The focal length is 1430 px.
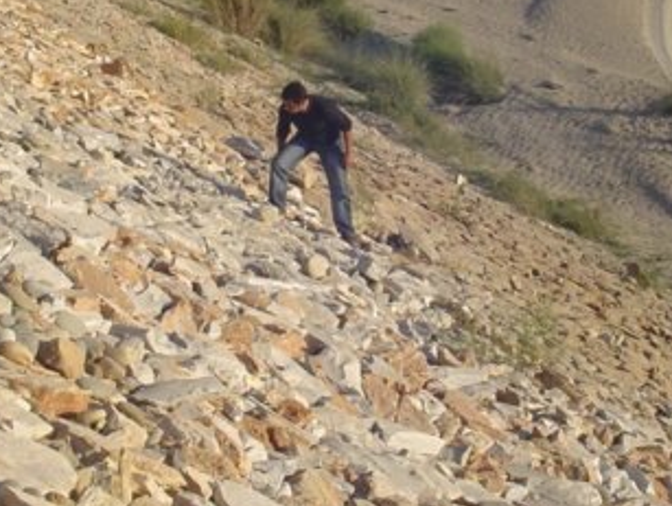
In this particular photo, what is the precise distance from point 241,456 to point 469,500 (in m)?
1.16

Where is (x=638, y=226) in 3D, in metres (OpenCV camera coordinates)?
(2.89, -0.25, 13.54)

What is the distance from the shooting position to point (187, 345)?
6.49 meters

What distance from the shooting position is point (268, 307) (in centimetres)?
739

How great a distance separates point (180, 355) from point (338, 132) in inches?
113

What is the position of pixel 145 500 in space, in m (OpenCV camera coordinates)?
(-0.63, 0.82, 4.85)

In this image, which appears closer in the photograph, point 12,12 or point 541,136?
point 12,12

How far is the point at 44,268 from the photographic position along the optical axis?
651cm

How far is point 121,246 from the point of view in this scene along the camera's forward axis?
23.7 feet

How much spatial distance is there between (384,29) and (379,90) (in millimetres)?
3483

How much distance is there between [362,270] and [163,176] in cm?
135

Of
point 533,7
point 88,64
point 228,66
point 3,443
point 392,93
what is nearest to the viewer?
point 3,443

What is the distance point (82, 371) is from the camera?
5834 mm

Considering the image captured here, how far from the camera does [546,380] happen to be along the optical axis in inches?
319

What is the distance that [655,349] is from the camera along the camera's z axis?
9.51 metres

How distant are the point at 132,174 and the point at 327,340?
188 cm

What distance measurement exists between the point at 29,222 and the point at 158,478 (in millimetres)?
2203

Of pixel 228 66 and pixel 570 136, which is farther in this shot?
pixel 570 136

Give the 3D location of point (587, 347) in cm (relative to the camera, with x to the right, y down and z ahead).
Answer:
(160, 60, 907)

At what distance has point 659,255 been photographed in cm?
1273

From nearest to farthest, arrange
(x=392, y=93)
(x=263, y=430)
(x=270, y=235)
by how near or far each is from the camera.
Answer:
1. (x=263, y=430)
2. (x=270, y=235)
3. (x=392, y=93)

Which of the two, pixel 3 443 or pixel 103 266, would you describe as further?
pixel 103 266

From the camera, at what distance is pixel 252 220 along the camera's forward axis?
28.8 ft
